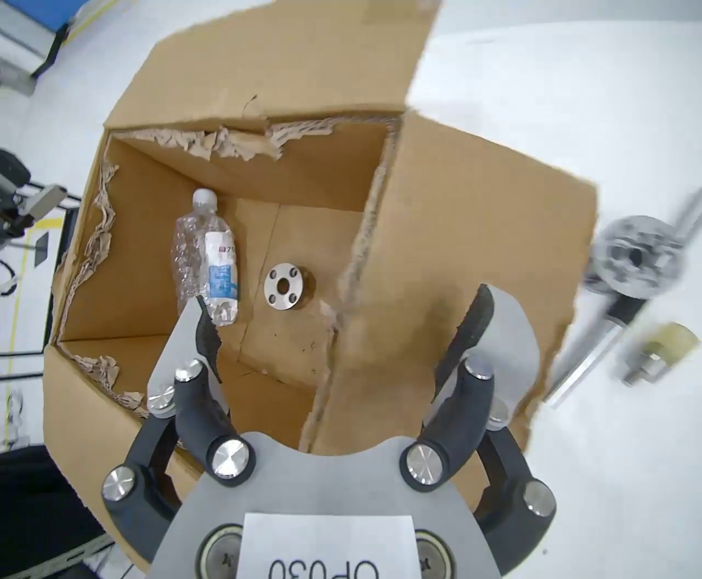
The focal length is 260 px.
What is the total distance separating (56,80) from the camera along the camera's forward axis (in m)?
2.513

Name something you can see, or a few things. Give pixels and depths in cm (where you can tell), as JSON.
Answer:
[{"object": "round metal flange", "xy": [285, 285]}, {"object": "small yellowish fitting", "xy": [660, 348]}, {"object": "slim metal rod", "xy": [599, 351], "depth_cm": 19.8}, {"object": "clear plastic bottle", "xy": [210, 265]}]

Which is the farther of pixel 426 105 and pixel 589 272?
pixel 426 105

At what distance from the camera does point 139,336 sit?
355 mm

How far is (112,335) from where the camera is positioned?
32.3cm

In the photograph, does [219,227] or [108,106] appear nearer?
[219,227]

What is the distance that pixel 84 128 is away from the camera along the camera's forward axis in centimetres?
201.7

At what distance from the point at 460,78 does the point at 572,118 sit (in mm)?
122

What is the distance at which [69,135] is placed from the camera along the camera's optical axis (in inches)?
83.64

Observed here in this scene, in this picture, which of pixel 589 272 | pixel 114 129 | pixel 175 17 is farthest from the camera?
pixel 175 17

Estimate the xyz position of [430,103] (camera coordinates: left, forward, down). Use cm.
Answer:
(-10.9, 28.7, -20.2)

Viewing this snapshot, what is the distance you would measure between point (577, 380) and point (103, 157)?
51.6 centimetres

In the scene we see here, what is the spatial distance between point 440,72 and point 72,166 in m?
2.881

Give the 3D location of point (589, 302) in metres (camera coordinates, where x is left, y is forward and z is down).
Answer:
(-0.222, 0.211, 0.018)

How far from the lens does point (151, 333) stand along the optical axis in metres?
0.367

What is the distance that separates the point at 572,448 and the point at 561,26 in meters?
0.415

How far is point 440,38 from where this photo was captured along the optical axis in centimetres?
28.9

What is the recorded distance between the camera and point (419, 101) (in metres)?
0.293
